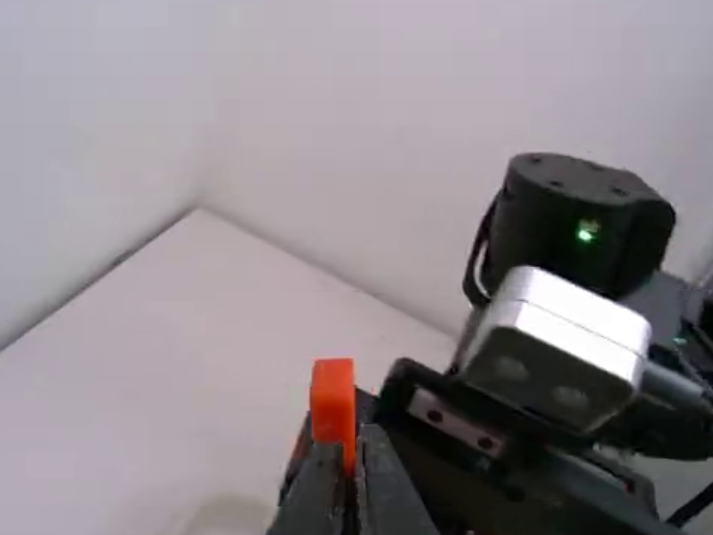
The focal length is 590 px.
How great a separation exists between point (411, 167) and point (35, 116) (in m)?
0.551

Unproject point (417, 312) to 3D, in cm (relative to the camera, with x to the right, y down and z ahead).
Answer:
(10.4, 7.7, 101.8)

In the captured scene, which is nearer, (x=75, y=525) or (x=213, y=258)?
(x=75, y=525)

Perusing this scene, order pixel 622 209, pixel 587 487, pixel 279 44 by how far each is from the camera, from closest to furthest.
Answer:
pixel 587 487 → pixel 622 209 → pixel 279 44

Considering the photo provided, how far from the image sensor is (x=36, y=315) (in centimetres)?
65.8

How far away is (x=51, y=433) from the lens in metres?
0.547

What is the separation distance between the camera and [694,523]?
94.1 centimetres

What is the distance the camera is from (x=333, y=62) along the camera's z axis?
87.3 centimetres

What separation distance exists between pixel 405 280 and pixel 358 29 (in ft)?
1.347

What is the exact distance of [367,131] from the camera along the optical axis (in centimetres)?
90.6

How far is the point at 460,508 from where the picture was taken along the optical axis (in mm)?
218

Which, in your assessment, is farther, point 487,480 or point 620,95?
point 620,95

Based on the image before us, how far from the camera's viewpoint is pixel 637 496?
20.0cm

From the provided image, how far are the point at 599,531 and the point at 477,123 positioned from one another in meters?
0.744

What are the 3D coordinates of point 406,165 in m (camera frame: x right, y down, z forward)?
(0.078, -0.160, 0.916)

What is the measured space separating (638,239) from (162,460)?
0.493m

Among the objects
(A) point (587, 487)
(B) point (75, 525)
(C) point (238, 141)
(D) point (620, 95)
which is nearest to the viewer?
(A) point (587, 487)

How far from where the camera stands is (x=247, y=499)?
535 millimetres

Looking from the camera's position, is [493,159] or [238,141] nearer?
[493,159]

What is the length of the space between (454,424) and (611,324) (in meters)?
0.069

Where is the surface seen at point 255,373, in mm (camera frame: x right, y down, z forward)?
(-127, 133, 737)

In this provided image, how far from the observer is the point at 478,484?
209 millimetres

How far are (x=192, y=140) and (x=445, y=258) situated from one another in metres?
0.443
